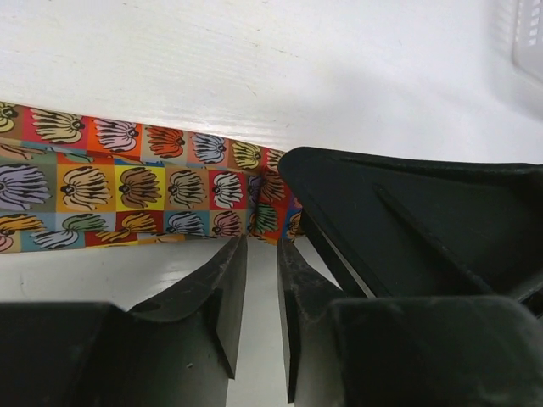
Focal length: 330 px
estimated depth of point (13, 212) - 12.8 cm
point (450, 59) observed depth - 30.6 cm
sensor-to-point (483, 278) distance - 10.1 cm
range to point (501, 91) - 37.1 cm
proximity winner point (450, 164) vs point (527, 68) - point (450, 164)
